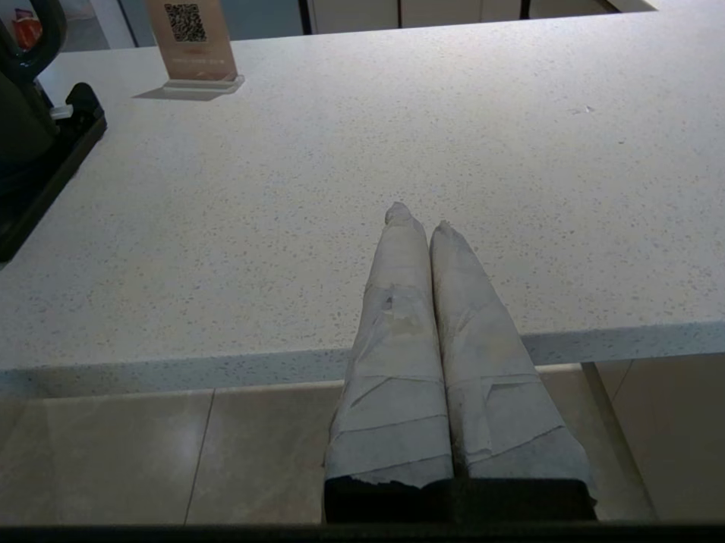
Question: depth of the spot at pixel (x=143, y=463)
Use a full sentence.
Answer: The spot at pixel (x=143, y=463) appears at a camera distance of 46.2 inches.

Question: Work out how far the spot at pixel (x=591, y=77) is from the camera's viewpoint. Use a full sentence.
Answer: The z-distance from the camera to the spot at pixel (x=591, y=77) is 21.7 inches.

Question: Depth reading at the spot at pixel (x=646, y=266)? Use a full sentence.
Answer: The camera is separated from the spot at pixel (x=646, y=266) by 13.3 inches.

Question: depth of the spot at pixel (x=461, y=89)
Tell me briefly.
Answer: The depth of the spot at pixel (x=461, y=89) is 22.0 inches.

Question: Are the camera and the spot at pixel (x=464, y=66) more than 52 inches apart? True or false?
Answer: false

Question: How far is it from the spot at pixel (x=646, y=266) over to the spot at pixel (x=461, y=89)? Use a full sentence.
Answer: The real-world distance between the spot at pixel (x=646, y=266) and the spot at pixel (x=461, y=89) is approximately 12.4 inches.

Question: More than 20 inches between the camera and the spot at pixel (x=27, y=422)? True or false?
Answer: true

